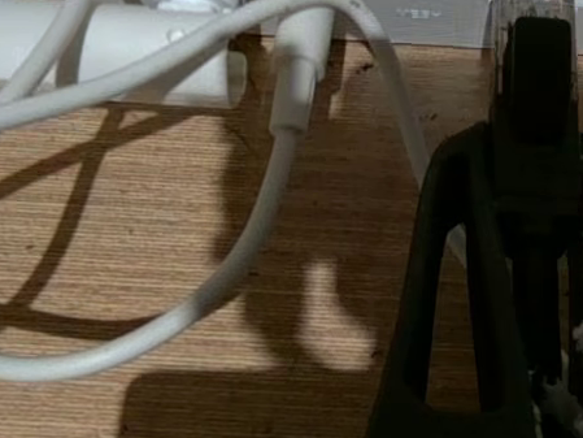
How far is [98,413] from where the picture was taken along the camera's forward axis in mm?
132

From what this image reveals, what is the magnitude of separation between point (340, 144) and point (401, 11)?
0.02 m

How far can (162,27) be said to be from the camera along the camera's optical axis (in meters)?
0.12

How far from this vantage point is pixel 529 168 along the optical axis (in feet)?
0.33

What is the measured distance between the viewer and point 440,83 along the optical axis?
0.14 m

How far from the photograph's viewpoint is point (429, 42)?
144 mm

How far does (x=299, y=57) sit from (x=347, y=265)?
3.4 centimetres

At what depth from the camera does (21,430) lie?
0.13 meters

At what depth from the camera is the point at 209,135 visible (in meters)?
0.15

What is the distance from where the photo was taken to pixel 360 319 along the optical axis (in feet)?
0.43

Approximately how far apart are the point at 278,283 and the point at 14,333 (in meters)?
0.04

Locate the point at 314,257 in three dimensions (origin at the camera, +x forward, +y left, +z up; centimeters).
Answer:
(13.6, -0.4, -0.6)

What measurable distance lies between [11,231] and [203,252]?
0.03 metres

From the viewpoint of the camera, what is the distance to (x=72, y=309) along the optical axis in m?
0.14

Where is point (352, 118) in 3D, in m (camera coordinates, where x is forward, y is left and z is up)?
(0.143, -0.010, 0.017)

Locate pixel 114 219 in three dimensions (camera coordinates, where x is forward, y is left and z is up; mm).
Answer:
(143, 28, 0)

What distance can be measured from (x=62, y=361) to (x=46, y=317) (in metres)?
0.02
